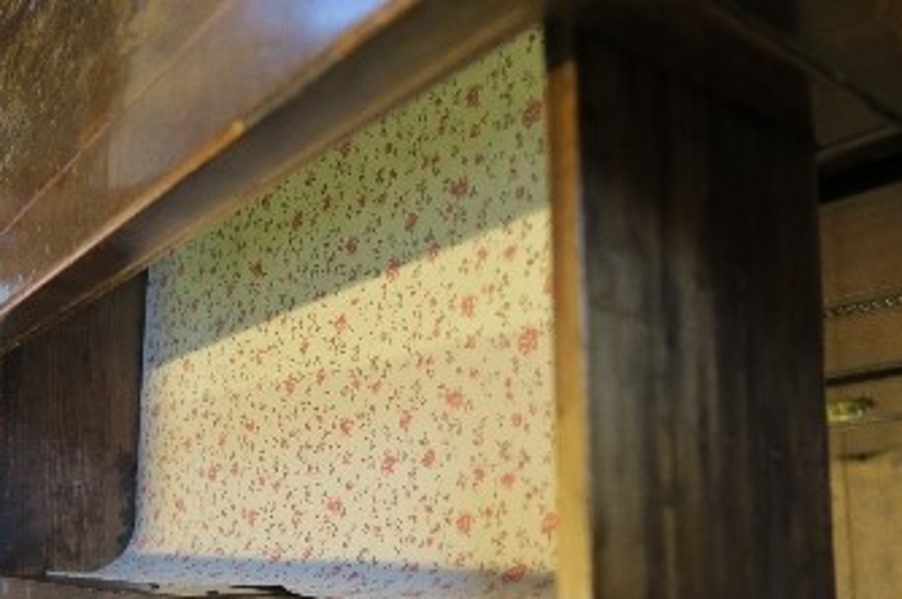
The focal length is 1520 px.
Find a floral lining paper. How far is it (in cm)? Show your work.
Location: (368, 368)
Opposite edges: (271, 584), (530, 33)
Apparent size = sqrt((530 - 271)**2 + (584 - 33)**2) = 609 px
Actual size ~ 33.0 cm
Distance from the camera = focal length * actual size / apparent size = 1520 * 33.0 / 609 = 82.4 cm
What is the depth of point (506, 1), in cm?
50.1
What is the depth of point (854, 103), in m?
0.575
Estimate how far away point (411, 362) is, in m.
0.797
